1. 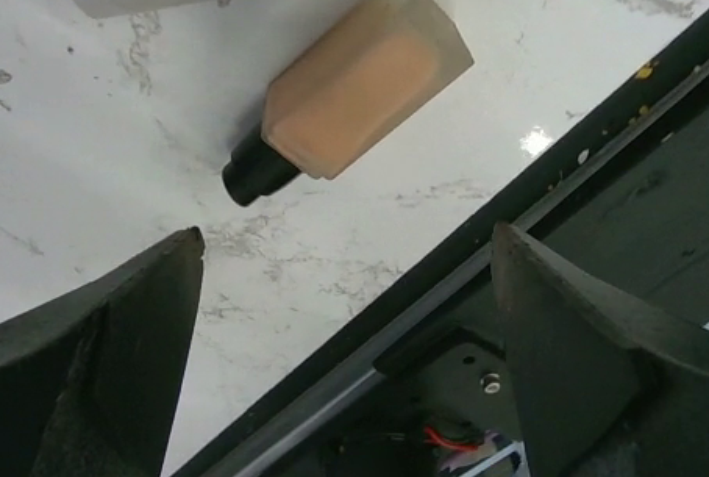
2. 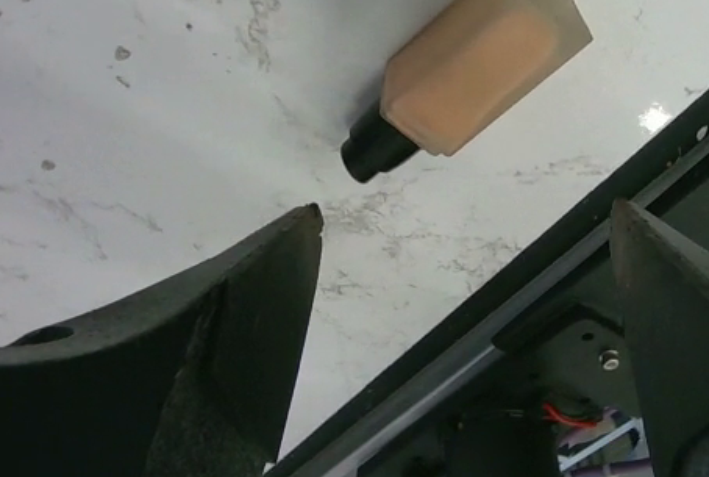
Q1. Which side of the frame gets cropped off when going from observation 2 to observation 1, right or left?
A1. Left

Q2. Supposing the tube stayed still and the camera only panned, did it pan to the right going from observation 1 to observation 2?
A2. No

